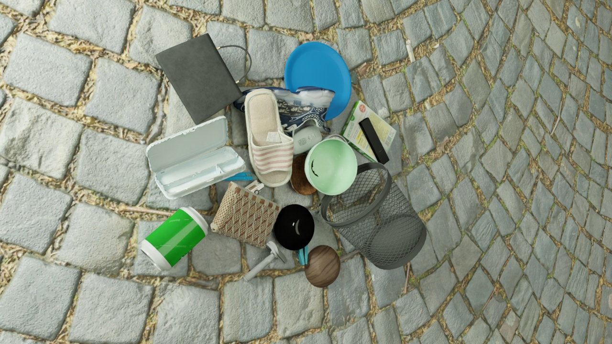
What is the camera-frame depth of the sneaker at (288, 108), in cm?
115.1
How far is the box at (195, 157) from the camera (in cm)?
101.4
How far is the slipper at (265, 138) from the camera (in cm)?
110.0
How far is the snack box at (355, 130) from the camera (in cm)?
133.9
